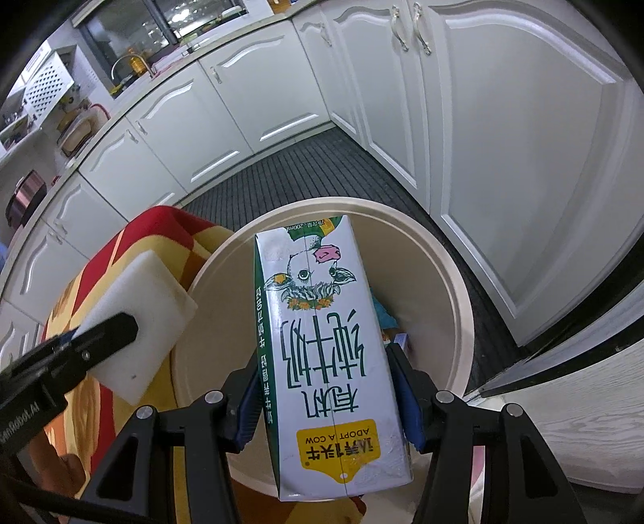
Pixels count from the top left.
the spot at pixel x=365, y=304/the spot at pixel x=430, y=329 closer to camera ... spot at pixel x=365, y=304
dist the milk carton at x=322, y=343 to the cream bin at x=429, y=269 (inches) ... 5.5
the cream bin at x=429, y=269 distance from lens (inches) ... 7.5
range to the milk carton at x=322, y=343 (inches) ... 3.5
